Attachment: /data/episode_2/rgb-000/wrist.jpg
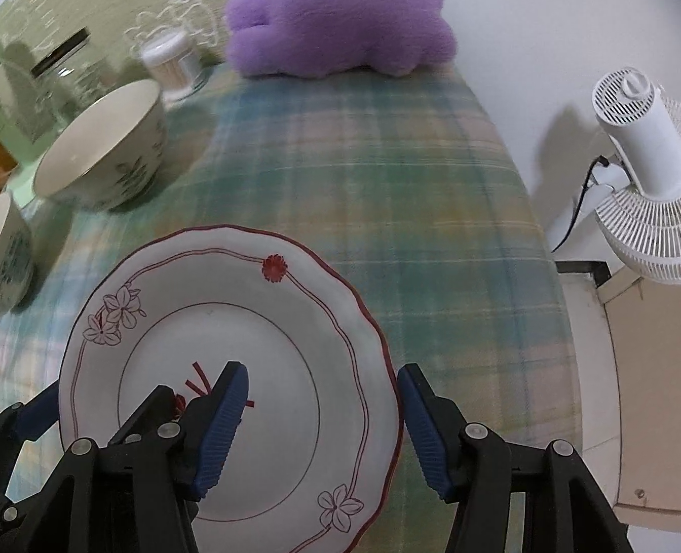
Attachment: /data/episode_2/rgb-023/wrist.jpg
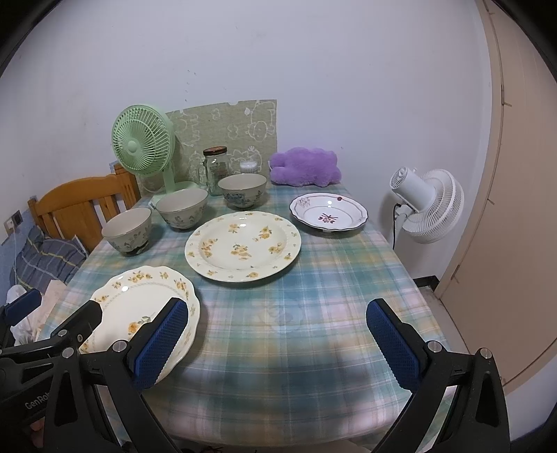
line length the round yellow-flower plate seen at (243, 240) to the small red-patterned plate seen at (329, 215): 21.4 centimetres
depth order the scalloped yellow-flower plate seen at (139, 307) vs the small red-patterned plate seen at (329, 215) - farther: the small red-patterned plate
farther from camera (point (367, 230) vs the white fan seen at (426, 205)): the white fan seen at (426, 205)
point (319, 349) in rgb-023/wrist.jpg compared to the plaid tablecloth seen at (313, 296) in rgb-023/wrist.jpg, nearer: point (319, 349) in rgb-023/wrist.jpg
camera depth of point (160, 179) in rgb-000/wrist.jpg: 21.6 centimetres
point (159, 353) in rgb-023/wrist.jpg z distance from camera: 7.2 centimetres
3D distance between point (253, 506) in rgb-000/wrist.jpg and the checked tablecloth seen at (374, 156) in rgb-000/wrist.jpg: 21.9 centimetres
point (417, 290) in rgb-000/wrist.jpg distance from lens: 16.4 centimetres
